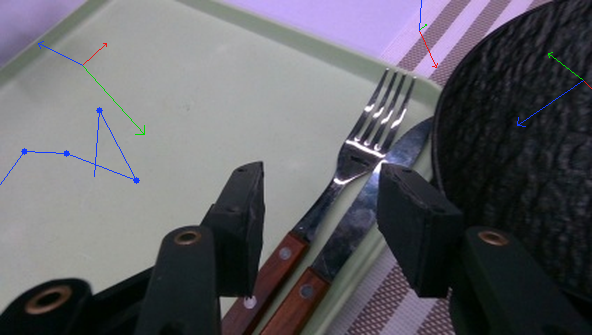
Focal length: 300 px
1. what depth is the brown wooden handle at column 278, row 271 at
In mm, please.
141 mm
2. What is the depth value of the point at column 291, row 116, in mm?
195 mm
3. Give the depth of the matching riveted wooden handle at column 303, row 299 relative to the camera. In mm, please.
133 mm
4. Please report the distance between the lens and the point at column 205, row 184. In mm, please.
188 mm
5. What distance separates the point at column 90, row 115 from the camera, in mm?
246 mm
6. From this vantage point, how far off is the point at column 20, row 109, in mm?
273 mm
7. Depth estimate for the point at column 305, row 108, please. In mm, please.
195 mm
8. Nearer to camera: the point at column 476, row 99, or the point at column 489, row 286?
the point at column 489, row 286
